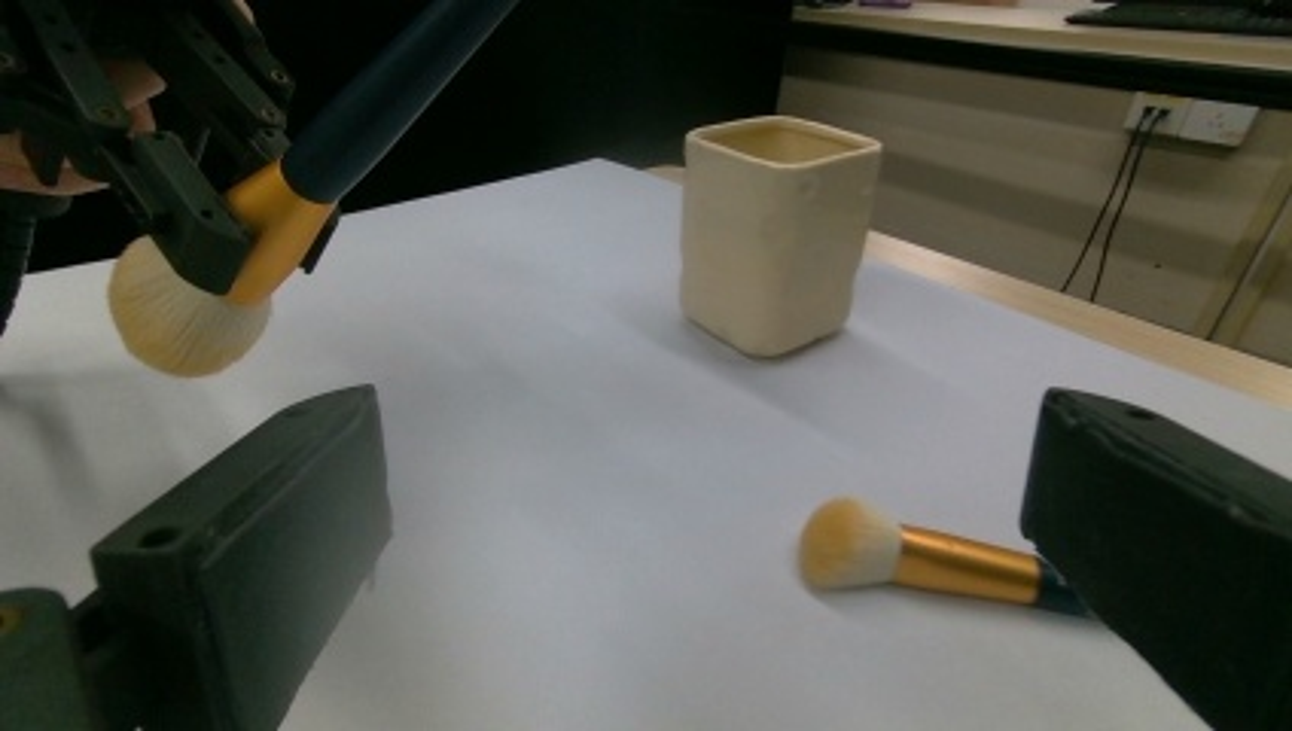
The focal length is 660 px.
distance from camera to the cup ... 12.4 inches.
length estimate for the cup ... 5.5 inches.
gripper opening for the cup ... 3.7 inches.
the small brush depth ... 9.0 inches.
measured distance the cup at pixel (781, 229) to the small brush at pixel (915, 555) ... 6.3 inches.
